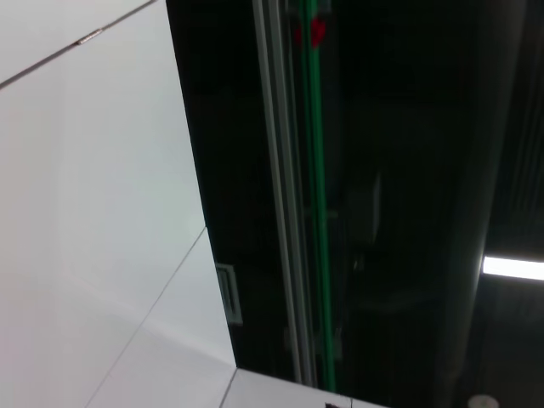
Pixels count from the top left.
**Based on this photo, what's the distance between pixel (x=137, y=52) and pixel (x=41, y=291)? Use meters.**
0.347 metres

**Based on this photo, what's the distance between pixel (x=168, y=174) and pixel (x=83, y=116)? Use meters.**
0.232 metres

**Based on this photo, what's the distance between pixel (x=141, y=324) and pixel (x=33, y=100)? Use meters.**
0.401 metres

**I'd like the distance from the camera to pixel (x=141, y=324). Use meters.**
0.815 metres

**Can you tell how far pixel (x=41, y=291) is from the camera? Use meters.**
0.592 metres

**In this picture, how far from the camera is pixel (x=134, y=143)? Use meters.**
0.743 metres

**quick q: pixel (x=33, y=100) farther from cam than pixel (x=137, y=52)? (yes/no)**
No

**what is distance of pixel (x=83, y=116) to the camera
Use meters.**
0.631 metres

